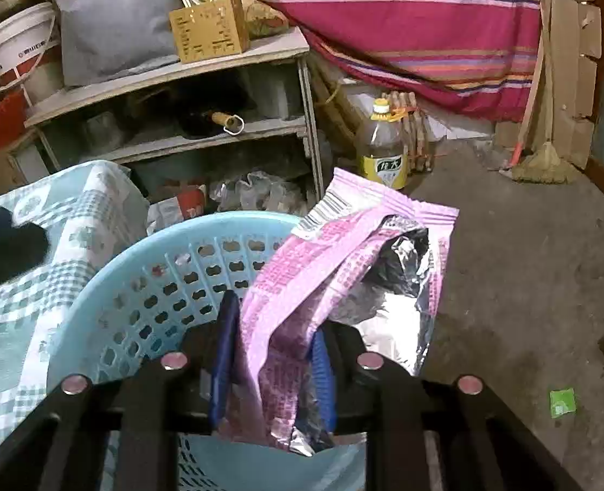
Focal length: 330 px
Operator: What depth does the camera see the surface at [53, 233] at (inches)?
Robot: 12.9
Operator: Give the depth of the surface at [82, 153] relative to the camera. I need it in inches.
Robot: 32.5
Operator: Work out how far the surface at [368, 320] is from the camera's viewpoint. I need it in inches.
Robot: 4.7
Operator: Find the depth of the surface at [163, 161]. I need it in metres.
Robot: 0.972
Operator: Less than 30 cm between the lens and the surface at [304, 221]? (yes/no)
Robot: Yes.
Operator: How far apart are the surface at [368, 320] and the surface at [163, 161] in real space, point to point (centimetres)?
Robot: 101.4
